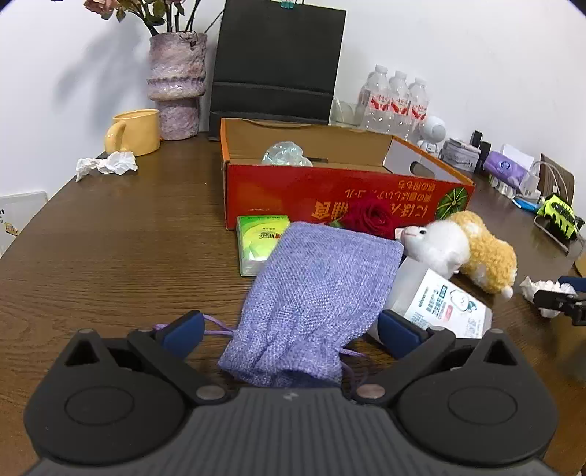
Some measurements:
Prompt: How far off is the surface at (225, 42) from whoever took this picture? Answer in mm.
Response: Approximately 422mm.

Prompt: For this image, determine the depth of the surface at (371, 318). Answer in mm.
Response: Its depth is about 145mm.

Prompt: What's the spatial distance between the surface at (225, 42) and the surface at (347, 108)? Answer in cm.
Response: I get 34.9cm.

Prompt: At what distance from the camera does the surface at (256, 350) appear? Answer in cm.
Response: The depth is 13.5cm.

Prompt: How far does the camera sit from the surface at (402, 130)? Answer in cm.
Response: 66.1cm, roughly.

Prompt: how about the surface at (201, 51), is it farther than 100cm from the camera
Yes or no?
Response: no

